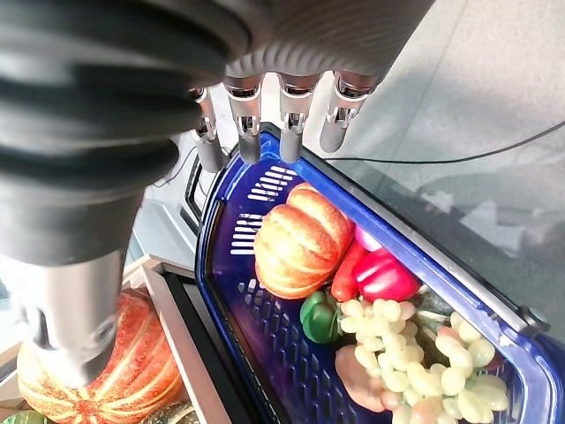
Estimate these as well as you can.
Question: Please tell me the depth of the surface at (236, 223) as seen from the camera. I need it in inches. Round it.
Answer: 21

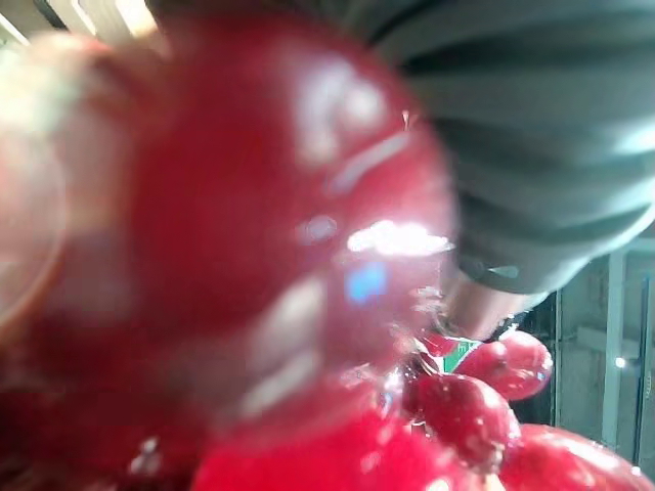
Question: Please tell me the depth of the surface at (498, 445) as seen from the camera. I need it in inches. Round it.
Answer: 3

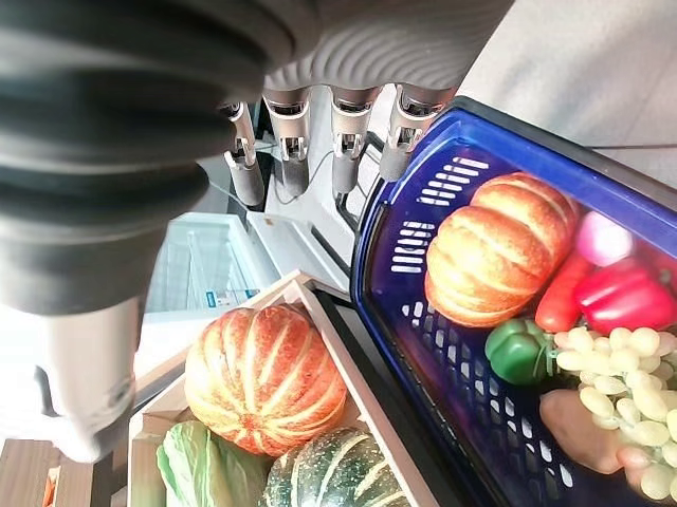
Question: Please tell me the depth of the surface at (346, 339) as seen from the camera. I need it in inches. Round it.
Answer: 19

